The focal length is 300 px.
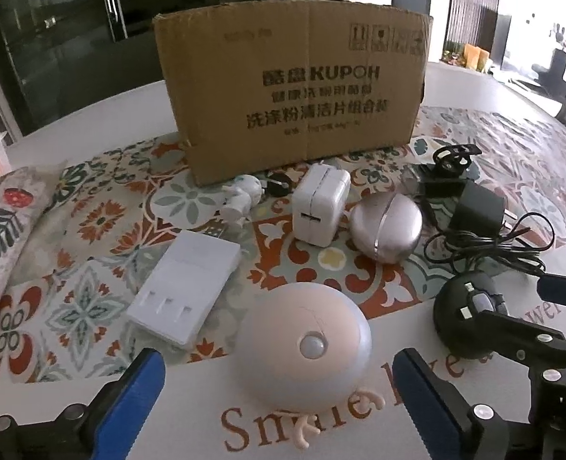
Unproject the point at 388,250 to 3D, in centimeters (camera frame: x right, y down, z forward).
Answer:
(6.6, 1.2, 17.8)

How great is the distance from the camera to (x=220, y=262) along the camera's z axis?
0.18 m

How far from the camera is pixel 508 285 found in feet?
0.59

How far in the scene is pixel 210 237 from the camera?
0.20 meters

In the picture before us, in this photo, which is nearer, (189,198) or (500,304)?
(500,304)

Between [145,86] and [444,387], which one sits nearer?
[444,387]

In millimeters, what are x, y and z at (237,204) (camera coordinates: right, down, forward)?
(-31, -18, 203)

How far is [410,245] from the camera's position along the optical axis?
0.18m

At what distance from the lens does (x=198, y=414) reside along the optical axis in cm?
13.2

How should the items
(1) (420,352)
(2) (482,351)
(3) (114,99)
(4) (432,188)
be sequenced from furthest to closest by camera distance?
(3) (114,99), (4) (432,188), (1) (420,352), (2) (482,351)

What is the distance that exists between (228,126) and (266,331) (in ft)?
0.52

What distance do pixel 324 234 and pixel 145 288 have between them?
0.12 metres

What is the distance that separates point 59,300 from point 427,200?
318 mm

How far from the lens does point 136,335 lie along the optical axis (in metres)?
0.16

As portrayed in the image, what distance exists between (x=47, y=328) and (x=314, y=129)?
0.902 ft

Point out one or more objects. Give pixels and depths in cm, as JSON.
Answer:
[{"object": "white charger block", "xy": [320, 204], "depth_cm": 17.8}, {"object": "silver oval case", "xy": [387, 226], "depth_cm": 18.3}, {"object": "brown cardboard box", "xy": [295, 86], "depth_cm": 21.2}, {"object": "flat white adapter", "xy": [185, 293], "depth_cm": 16.8}]

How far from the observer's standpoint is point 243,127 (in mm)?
222

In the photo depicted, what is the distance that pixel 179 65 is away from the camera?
0.17 meters
